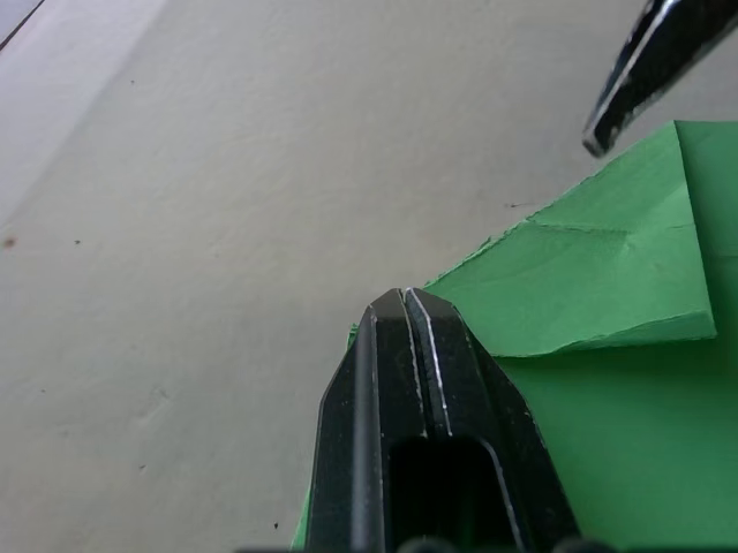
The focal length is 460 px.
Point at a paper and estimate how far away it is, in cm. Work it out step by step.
Pixel: (601, 270)
Edge pixels: (437, 279), (694, 229)
Span in the image = √((694 - 437)² + (279 - 229)²) = 262 px
Actual span ≈ 5.6 cm
Distance from the camera = focal length · actual span / span in the image = 460 · 5.6 / 262 = 9.8 cm
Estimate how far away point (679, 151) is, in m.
0.106
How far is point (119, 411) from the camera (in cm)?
10.1
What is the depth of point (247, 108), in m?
0.138
